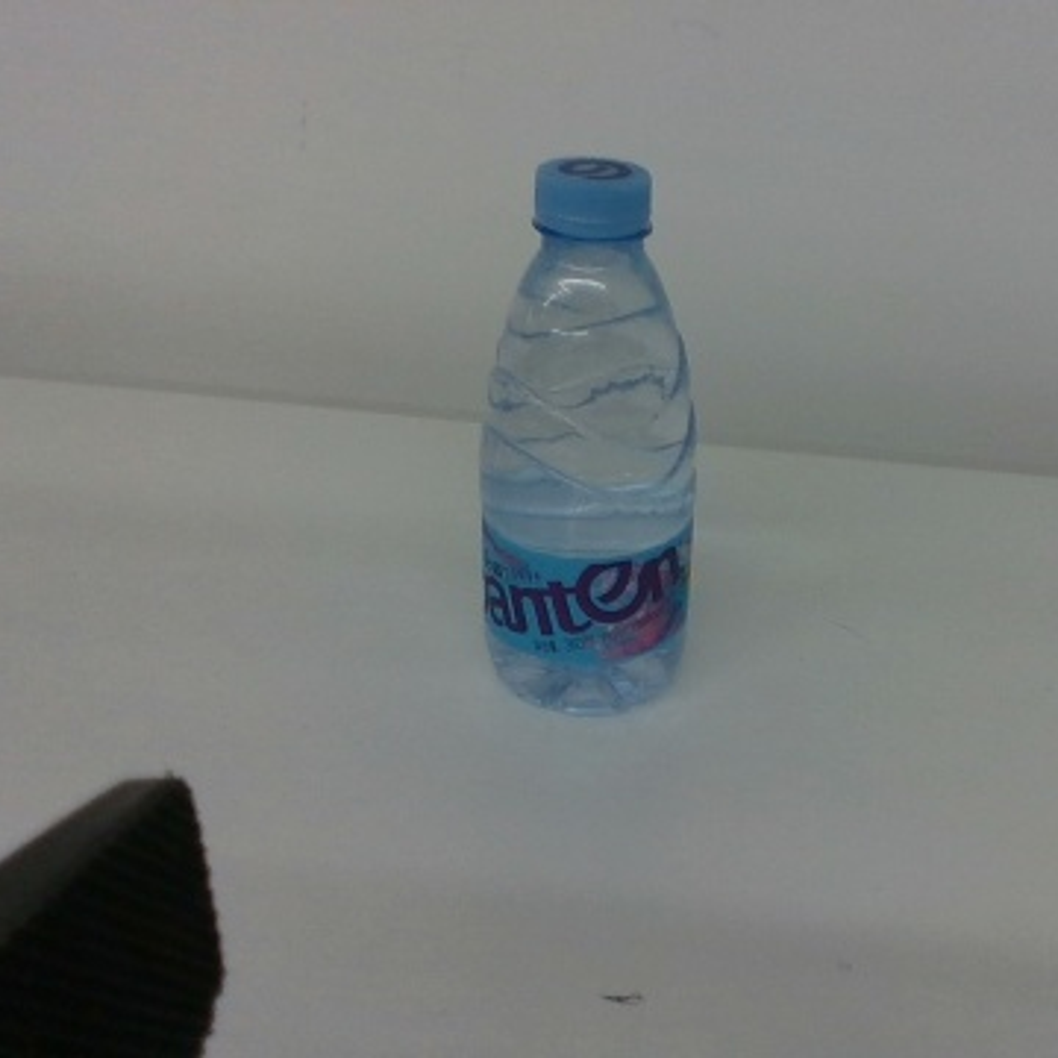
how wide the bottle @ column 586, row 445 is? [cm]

Just about 6.0 cm.

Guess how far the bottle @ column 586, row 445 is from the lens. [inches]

It's 14.1 in away.

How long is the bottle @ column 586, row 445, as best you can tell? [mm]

My estimate is 163 mm.

